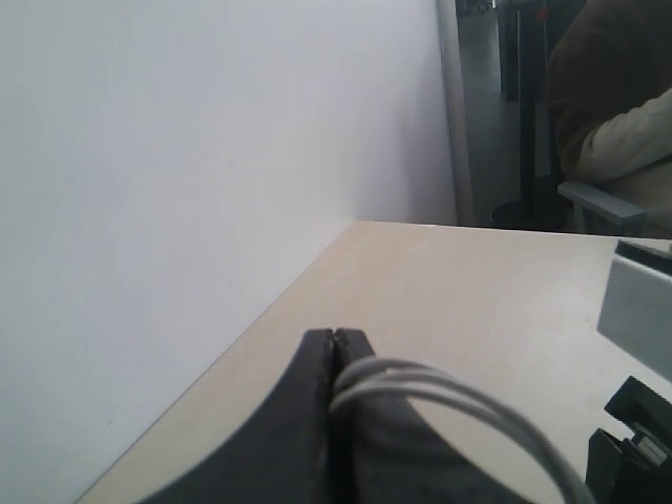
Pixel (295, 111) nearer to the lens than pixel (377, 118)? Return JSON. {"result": true}
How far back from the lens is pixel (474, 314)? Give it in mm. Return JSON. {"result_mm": 638}
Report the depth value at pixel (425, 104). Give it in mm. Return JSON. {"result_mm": 1219}
